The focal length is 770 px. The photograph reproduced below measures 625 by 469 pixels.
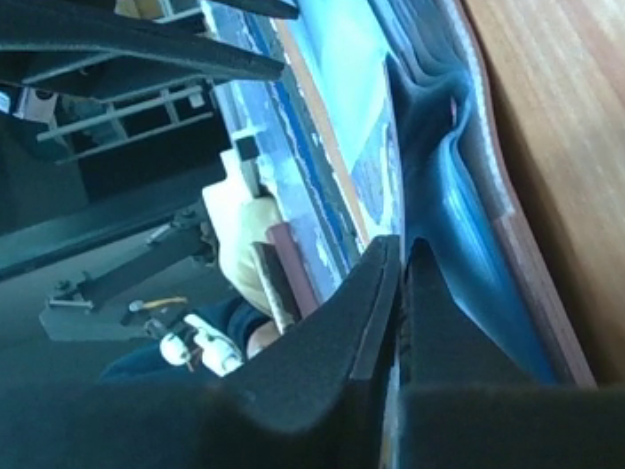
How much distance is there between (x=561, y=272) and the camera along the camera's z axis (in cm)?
12.1

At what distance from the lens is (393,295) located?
0.111 m

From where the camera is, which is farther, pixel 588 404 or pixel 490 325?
pixel 490 325

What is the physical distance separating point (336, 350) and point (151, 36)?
0.384 ft

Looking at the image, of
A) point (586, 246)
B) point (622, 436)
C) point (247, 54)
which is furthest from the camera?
point (247, 54)

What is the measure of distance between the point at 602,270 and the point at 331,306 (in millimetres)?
39

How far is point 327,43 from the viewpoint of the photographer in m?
0.170

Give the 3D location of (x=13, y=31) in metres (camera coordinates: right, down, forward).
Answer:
(-0.066, -0.046, 0.179)

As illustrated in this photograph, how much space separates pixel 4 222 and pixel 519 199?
5.125m

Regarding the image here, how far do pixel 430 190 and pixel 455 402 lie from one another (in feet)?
0.330

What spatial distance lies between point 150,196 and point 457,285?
496.6cm

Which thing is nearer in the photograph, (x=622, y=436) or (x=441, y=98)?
(x=622, y=436)

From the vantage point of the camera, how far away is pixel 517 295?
0.391 ft

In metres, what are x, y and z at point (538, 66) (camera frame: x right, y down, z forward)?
(0.031, -0.023, 0.101)

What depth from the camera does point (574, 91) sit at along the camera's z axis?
0.093 metres

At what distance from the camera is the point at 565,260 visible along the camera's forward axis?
0.383ft

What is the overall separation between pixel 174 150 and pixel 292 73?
4.917 metres

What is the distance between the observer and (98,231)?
4836mm

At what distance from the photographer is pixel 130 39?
0.183m

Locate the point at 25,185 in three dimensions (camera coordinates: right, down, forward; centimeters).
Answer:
(-173.9, -31.7, 502.6)

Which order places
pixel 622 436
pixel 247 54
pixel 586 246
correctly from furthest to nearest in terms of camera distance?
pixel 247 54 → pixel 586 246 → pixel 622 436

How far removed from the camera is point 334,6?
15.5 centimetres
